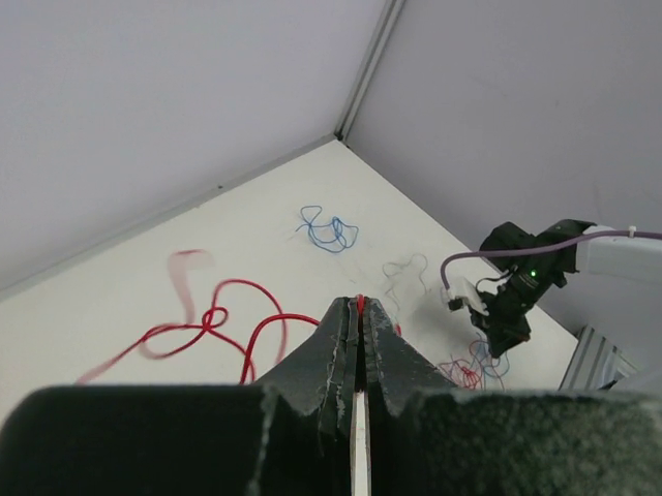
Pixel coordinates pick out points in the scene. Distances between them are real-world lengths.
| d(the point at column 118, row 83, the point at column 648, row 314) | 1.001m |
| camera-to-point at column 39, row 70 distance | 0.482m |
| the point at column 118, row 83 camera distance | 0.560m |
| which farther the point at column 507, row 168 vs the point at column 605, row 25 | the point at column 507, row 168 |
